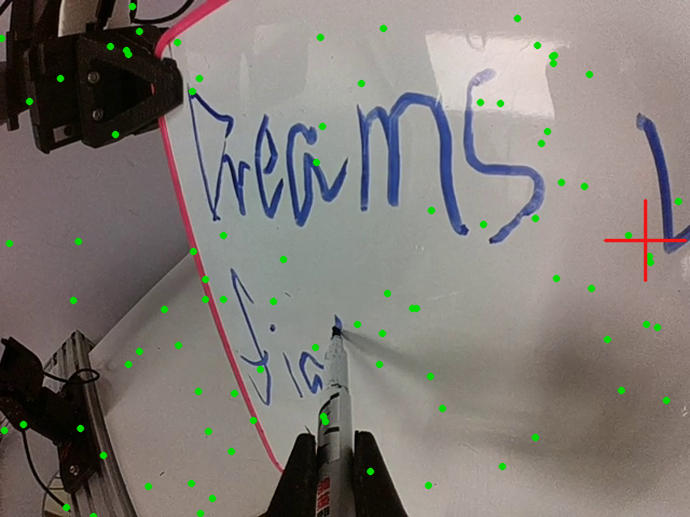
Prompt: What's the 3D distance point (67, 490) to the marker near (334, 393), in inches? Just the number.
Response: 17.9

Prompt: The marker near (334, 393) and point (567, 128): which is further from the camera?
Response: marker near (334, 393)

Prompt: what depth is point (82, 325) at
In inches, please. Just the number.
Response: 21.3

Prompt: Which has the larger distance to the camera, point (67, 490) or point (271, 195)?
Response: point (67, 490)

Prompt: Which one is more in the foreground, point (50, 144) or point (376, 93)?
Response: point (376, 93)

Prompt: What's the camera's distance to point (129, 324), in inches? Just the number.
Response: 21.0

